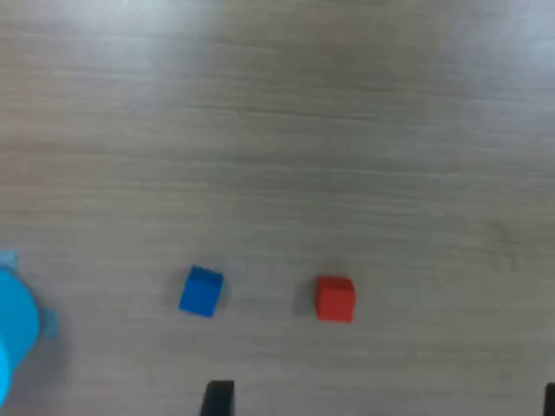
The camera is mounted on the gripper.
**Work out how long the blue cube at 205,283 is. A rough figure will do. Answer in a sentence.**
The object referred to as the blue cube at 205,283 is roughly 36 millimetres long.

**will need to grip the blue cube at 205,283, how wide is it
A rough figure will do. Answer in a sentence.**
The width of the blue cube at 205,283 is 25 millimetres.

**To grasp the red cube at 336,296, what opening width is needed? A rough figure will do. Answer in a sentence.**
The red cube at 336,296 measures 28 millimetres across.

**The red cube at 336,296 and the blue cube at 205,283: distance? A rough figure will do. Answer in a sentence.**
The distance separating the red cube at 336,296 and the blue cube at 205,283 is roughly 96 millimetres.

